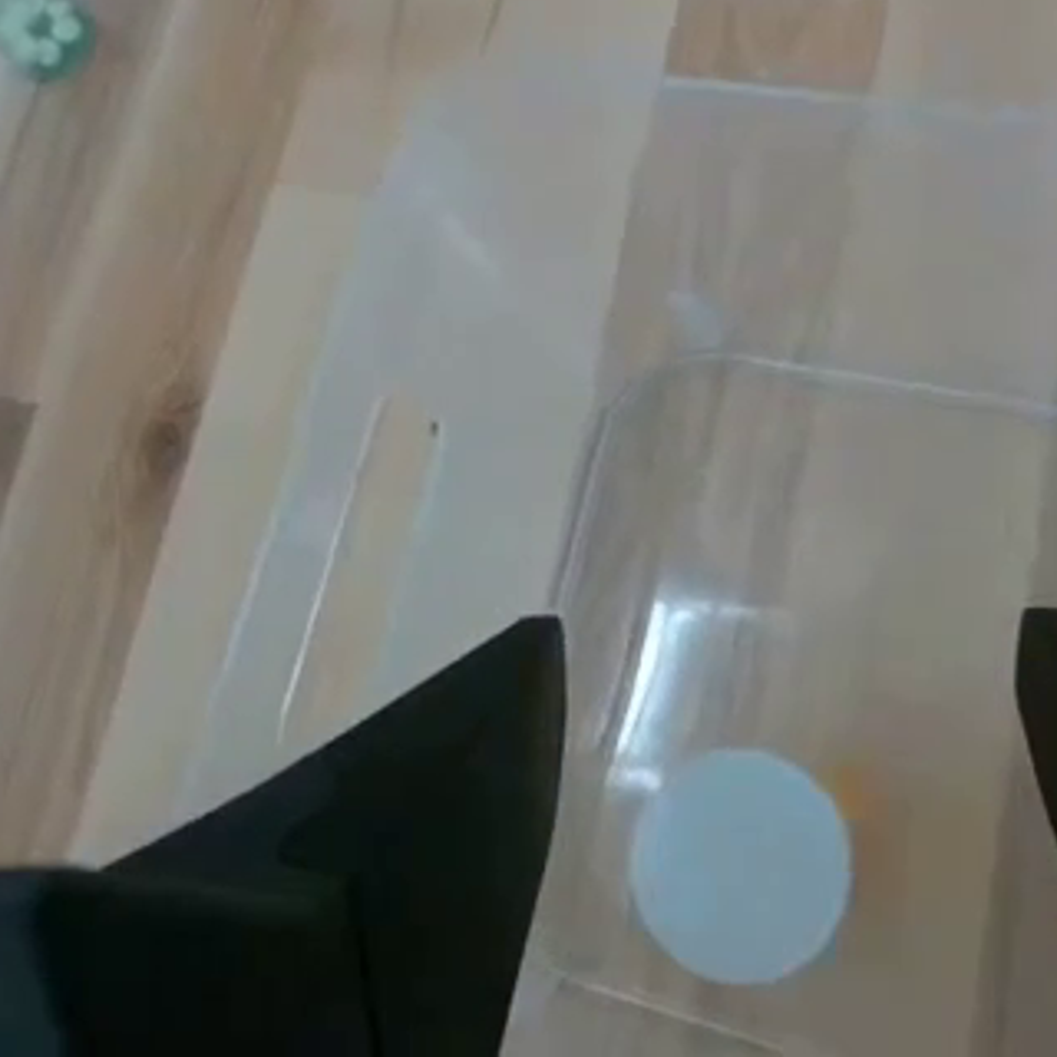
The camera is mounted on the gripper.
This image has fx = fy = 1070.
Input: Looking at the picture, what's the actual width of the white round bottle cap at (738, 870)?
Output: 2.6 cm
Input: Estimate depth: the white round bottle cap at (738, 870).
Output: 12.7 cm
